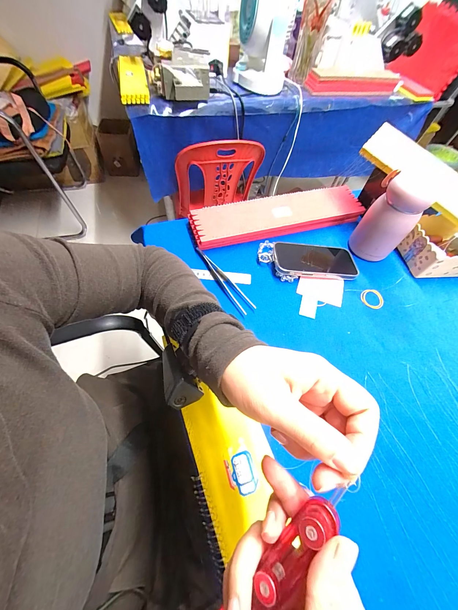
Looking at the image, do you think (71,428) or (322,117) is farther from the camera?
(322,117)

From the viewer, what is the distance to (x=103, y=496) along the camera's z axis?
9.61 inches

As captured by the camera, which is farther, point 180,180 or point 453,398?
point 180,180

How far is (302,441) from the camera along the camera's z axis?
135mm

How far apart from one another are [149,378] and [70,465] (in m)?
0.320

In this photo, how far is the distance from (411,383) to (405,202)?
0.279 m

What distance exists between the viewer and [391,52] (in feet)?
3.123

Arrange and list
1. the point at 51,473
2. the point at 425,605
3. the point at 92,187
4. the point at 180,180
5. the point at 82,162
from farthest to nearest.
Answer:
1. the point at 92,187
2. the point at 82,162
3. the point at 180,180
4. the point at 425,605
5. the point at 51,473

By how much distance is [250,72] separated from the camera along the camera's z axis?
87.3 cm

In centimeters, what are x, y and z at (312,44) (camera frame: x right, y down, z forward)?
(31.4, -97.5, 88.8)

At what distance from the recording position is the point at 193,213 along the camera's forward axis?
17.70 inches

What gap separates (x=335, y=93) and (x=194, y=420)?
1.192m

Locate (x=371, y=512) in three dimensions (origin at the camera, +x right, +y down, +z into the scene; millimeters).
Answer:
(157, 228, 260)

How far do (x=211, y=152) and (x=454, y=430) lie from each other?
94.9 centimetres

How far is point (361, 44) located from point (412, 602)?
1485 millimetres

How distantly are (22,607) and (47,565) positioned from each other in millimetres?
22

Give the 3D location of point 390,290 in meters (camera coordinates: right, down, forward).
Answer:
(0.287, -0.025, 0.420)

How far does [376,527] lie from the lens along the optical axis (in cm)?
25.4

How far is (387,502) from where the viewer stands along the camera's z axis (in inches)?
10.50

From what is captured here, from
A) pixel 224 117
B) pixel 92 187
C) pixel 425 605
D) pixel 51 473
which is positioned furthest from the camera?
pixel 92 187

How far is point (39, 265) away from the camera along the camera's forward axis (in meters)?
0.204

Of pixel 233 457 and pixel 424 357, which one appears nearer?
pixel 233 457

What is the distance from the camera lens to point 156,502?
15.31 inches
